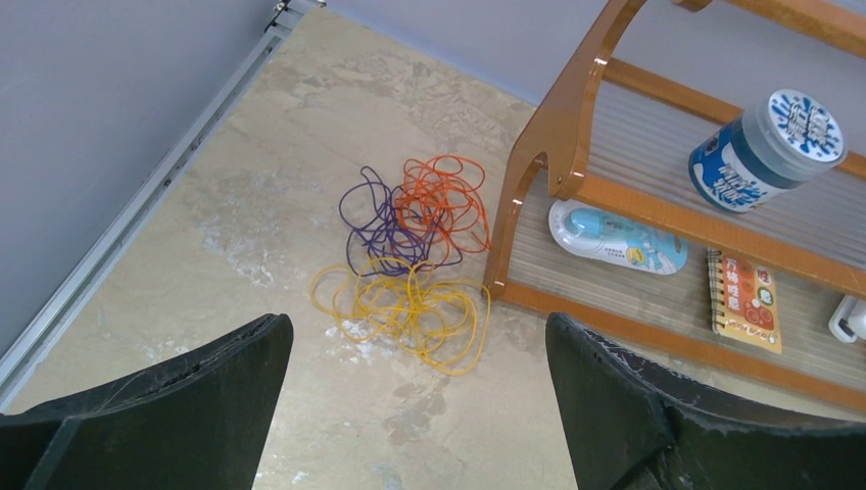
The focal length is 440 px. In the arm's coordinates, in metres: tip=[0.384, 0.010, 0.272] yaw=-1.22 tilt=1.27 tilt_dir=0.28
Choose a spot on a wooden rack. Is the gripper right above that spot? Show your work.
Wooden rack: at (564, 147)
Where the gripper would land: (361, 400)
Offset right in the image ≈ 0.126 m
Offset up in the image ≈ 0.167 m
Image right, in the arm's axes = (cos(yaw), sin(yaw)) = (cos(-1.22), sin(-1.22)) = (0.344, -0.939)
Image up, in the arm's axes = (-sin(yaw), cos(yaw)) = (0.939, 0.344)
Move = offset right · image right + offset up · image up = 0.126 · (0.344, -0.939) + 0.167 · (0.939, 0.344) = (0.200, -0.061) m
New position = tip + move = (0.384, 0.010) + (0.200, -0.061) = (0.584, -0.051) m
Distance to move = √(0.200² + (-0.061)²) = 0.209 m
Lined up (within 0.02 m)? 0.209 ≥ 0.02, so no
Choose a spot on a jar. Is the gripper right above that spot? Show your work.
Jar: at (780, 145)
Where the gripper would land: (361, 400)
Offset right in the image ≈ 0.241 m
Offset up in the image ≈ 0.140 m
Image right, in the arm's axes = (cos(yaw), sin(yaw)) = (cos(-1.22), sin(-1.22)) = (0.344, -0.939)
Image up, in the arm's axes = (-sin(yaw), cos(yaw)) = (0.939, 0.344)
Move = offset right · image right + offset up · image up = 0.241 · (0.344, -0.939) + 0.140 · (0.939, 0.344) = (0.214, -0.178) m
New position = tip + move = (0.384, 0.010) + (0.214, -0.178) = (0.598, -0.168) m
Distance to move = √(0.214² + (-0.178)²) = 0.278 m
Lined up (within 0.02 m)? 0.278 ≥ 0.02, so no
